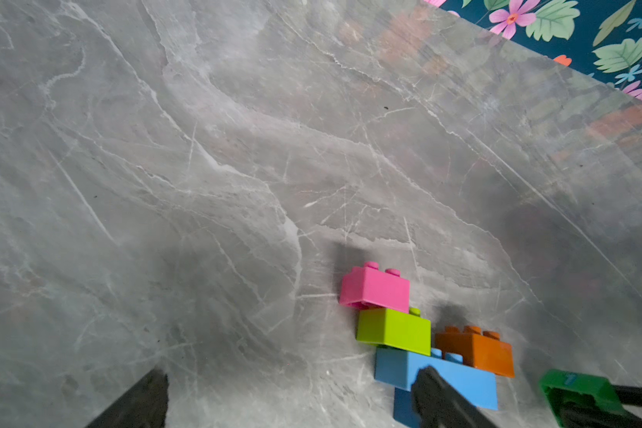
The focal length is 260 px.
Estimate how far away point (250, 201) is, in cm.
18.1
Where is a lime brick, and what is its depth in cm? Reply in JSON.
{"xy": [393, 331], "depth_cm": 15.0}
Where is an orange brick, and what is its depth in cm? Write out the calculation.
Pixel: (476, 352)
Endpoints: (471, 366), (482, 331)
Apparent size = √((482 - 471)² + (366 - 331)²) = 37 px
Actual size ≈ 2.2 cm
Distance from the camera = focal length · actual size / apparent size = 260 · 2.2 / 37 = 15.5 cm
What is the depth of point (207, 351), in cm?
14.7
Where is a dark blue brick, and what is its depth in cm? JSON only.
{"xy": [403, 408], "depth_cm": 16.1}
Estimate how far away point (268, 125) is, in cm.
20.5
